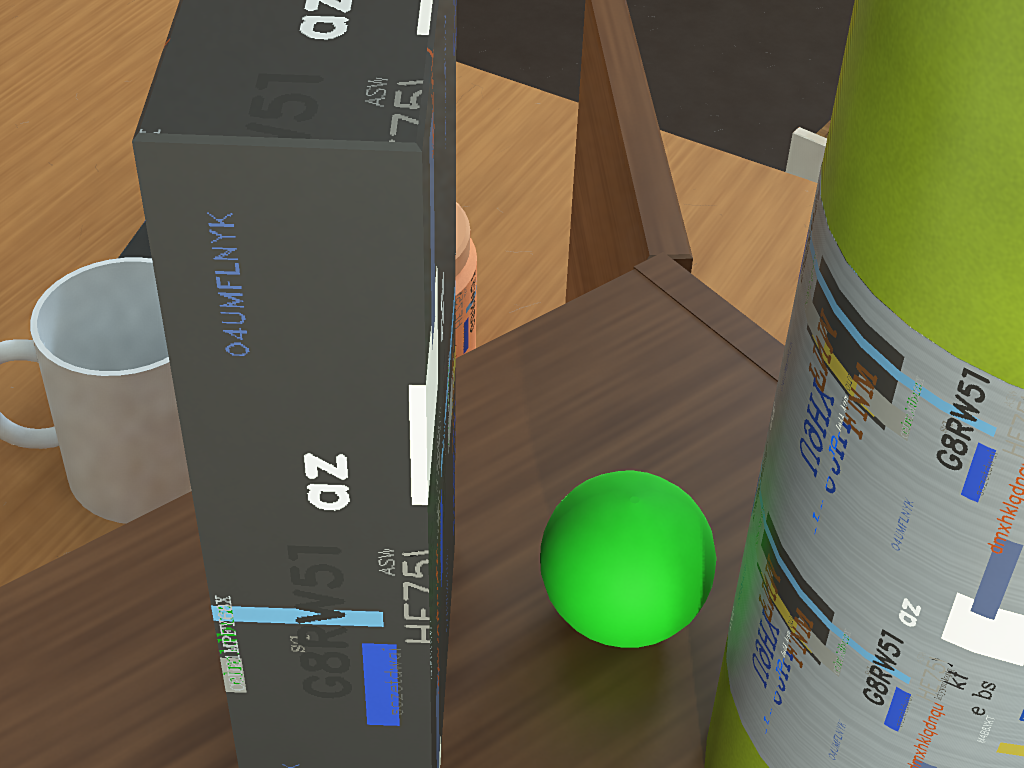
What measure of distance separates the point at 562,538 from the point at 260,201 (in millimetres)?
159

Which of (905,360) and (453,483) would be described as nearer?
(905,360)

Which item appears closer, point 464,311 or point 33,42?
point 464,311

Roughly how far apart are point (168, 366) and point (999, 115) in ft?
1.863

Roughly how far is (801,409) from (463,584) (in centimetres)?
14.7

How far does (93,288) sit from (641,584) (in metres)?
0.492

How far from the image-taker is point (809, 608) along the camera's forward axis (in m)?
0.263

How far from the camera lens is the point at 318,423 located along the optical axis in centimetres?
23.2

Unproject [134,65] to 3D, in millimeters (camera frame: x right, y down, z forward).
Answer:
(-255, -215, 1064)

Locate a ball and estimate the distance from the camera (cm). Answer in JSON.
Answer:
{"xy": [628, 559], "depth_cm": 33.8}

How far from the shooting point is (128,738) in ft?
1.127

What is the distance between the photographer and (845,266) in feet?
0.734

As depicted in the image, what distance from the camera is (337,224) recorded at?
206mm

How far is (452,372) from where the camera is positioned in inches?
12.92

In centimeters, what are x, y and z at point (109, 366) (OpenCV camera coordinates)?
(-20.4, -0.9, 80.0)

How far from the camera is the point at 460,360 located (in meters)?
0.433

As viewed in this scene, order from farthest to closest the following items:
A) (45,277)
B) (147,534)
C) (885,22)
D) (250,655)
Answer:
(45,277) → (147,534) → (250,655) → (885,22)

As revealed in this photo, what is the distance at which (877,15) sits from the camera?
7.99 inches
